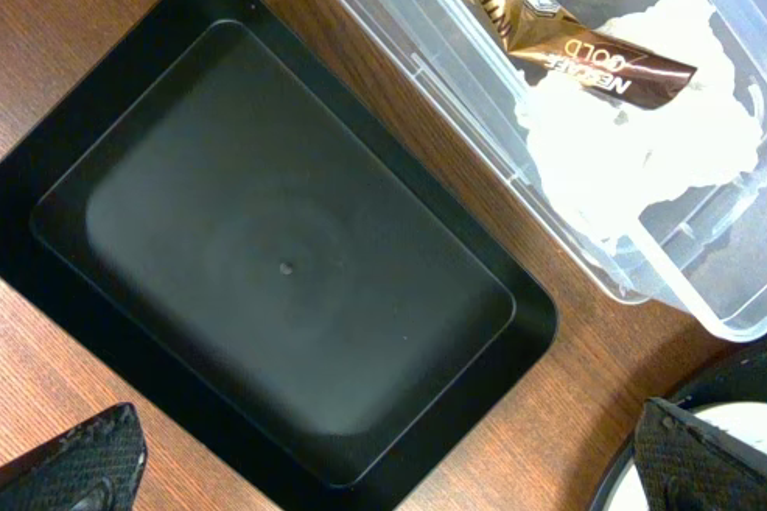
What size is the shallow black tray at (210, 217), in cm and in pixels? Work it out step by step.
Real span ≈ 27.6 cm
Opposite edges: (77, 86), (444, 454)
Span in the image = √((444 - 77)² + (454 - 86)²) = 520 px
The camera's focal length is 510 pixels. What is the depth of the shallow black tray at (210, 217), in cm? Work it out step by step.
Depth = focal length · real span / span in the image = 510 · 27.6 / 520 = 27.1 cm
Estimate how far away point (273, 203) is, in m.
0.295
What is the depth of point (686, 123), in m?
0.305
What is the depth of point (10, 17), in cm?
27.0
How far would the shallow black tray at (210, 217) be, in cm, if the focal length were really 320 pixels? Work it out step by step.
Depth = focal length · real span / span in the image = 320 · 27.6 / 520 = 17.0 cm
